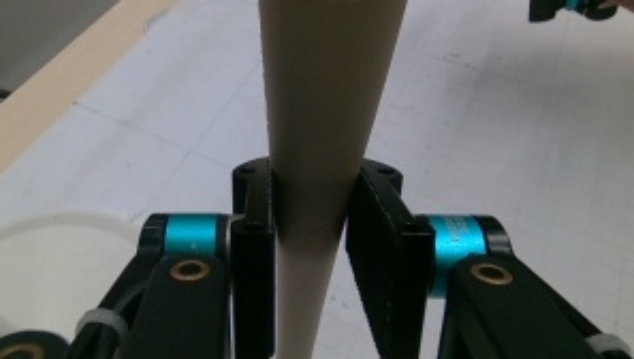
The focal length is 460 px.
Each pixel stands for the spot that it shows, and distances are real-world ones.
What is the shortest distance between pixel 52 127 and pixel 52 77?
70 millimetres

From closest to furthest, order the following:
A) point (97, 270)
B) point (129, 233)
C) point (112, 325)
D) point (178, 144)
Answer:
point (112, 325) < point (97, 270) < point (129, 233) < point (178, 144)

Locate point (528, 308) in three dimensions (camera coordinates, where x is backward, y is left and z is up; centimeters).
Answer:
(-6.4, -2.8, -1.7)

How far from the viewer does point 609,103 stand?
435mm

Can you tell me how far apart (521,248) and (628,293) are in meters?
0.07

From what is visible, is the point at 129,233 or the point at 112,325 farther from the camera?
the point at 129,233

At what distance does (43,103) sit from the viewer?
40.3 centimetres

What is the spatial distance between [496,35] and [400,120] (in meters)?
0.16

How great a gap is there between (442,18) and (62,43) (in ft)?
4.47

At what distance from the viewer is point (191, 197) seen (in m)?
0.35

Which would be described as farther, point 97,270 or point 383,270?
point 97,270

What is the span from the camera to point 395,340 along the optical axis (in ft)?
0.27

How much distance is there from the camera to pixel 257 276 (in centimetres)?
7.6

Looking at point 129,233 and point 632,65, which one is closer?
point 129,233

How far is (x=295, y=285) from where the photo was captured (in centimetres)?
12.6

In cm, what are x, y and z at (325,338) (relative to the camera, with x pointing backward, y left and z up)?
(-29.5, -0.5, -10.0)

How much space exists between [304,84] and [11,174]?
37.2 centimetres

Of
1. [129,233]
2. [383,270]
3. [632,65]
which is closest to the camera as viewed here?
[383,270]

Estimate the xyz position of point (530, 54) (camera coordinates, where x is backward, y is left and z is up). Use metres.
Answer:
(-0.469, -0.205, 0.121)

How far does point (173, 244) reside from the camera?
0.08 metres

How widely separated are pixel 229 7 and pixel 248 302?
1.562 feet

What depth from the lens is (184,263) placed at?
0.07 meters

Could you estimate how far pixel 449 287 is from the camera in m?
0.07
